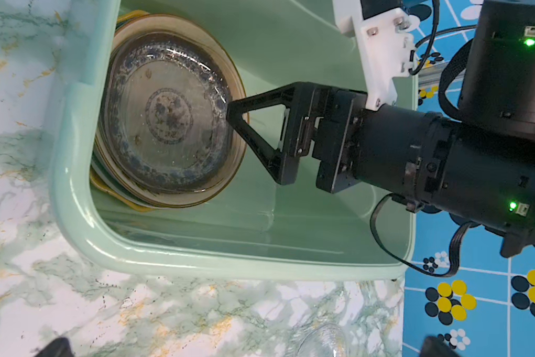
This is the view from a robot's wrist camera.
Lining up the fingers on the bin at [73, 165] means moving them 7.4 centimetres left and 1.4 centimetres up.
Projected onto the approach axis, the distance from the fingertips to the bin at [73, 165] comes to 7.6 centimetres.
